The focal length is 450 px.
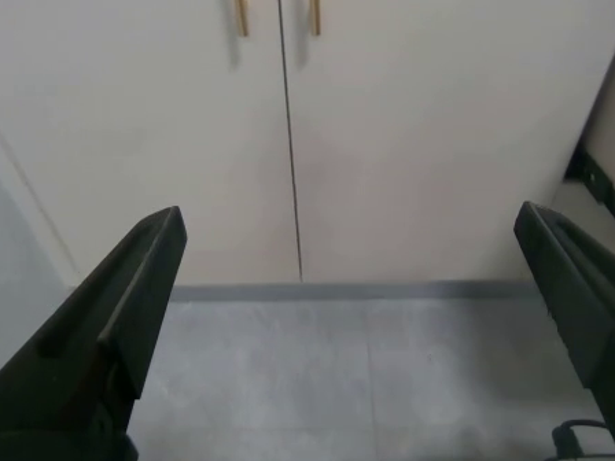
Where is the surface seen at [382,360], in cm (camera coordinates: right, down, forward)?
(14.5, 25.1, 85.1)

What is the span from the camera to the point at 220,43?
54.4cm

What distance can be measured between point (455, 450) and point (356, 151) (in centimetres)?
51.6

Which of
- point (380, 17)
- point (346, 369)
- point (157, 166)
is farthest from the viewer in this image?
point (346, 369)

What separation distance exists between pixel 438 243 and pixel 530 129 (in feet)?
0.81

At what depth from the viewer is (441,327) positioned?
2.940ft

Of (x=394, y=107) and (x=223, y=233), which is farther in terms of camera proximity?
(x=223, y=233)

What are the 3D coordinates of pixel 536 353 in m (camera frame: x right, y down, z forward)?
(0.442, 0.238, 0.837)

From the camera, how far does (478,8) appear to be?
51.4cm

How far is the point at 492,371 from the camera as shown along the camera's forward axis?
815 millimetres

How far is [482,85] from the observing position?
0.58m

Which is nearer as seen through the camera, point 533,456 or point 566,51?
point 566,51

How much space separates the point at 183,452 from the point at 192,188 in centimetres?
44.0

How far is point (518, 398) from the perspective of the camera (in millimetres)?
775

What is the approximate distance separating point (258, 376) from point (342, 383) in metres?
0.16

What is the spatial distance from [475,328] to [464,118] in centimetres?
46.6

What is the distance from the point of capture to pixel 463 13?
1.697 feet

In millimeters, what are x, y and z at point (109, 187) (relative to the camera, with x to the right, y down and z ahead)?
(-304, -66, 689)

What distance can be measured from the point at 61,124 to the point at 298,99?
32.7 centimetres

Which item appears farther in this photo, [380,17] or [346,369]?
[346,369]

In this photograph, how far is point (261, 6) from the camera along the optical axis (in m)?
0.52

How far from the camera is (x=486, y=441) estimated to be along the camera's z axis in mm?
727

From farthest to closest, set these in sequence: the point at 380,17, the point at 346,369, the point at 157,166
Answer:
the point at 346,369 → the point at 157,166 → the point at 380,17
